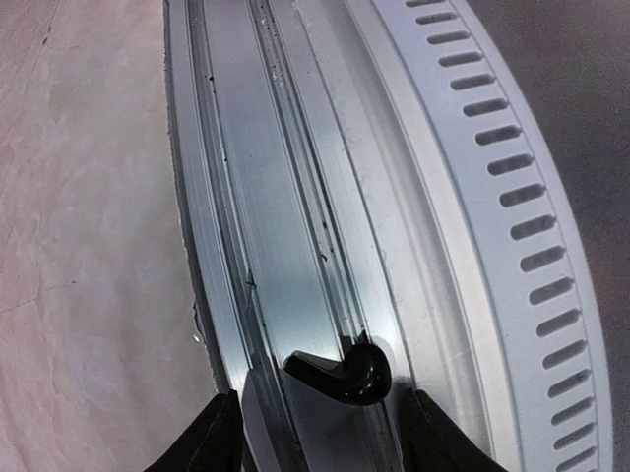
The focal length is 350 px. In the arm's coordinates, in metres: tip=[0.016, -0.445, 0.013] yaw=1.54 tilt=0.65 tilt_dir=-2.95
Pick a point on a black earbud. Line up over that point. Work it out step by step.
Black earbud: at (357, 381)
Going straight down, the gripper lands at: (323, 401)
Gap right in the picture ≈ 0.011 m
Gap up in the picture ≈ 0.007 m
Picture right, in the arm's axes = (cos(yaw), sin(yaw)) = (cos(1.54), sin(1.54)) = (0.031, 1.000)
Picture up, in the arm's axes = (-sin(yaw), cos(yaw)) = (-1.000, 0.031)
Move = gap right × picture right + gap up × picture up = 0.011 × (0.031, 1.000) + 0.007 × (-1.000, 0.031) = (-0.007, 0.011) m
Target = tip + move = (0.016, -0.445) + (-0.007, 0.011) = (0.009, -0.434) m
Length of the move = √((-0.007)² + 0.011²) = 0.013 m
Lined up before moving (within 0.02 m)? 0.013 < 0.02, so yes
